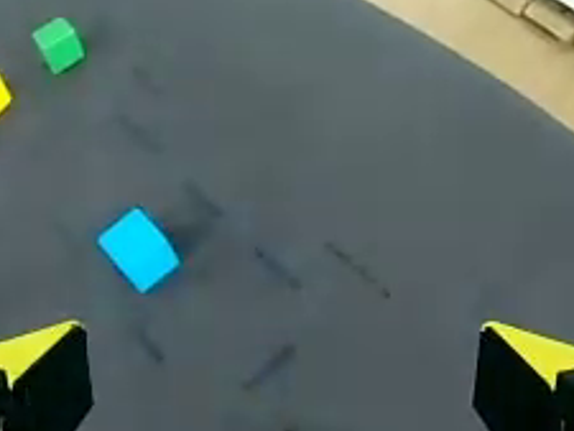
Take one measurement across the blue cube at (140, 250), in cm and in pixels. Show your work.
Physical size ≈ 4.3 cm
Opposite edges: (113, 223), (167, 277)
Size in pixels = √((167 − 113)² + (277 − 223)²) = 76 px
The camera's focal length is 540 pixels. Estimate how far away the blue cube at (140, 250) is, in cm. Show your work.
Distance from the camera = focal length × physical size ÷ size in pixels = 540 × 4.3 ÷ 76 = 30.6 cm
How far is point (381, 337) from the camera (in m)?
0.274
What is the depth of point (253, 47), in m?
0.415
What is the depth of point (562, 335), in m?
0.264
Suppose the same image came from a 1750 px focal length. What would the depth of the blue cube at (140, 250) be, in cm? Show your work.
Distance from the camera = focal length × physical size ÷ size in pixels = 1750 × 4.3 ÷ 76 = 99.0 cm
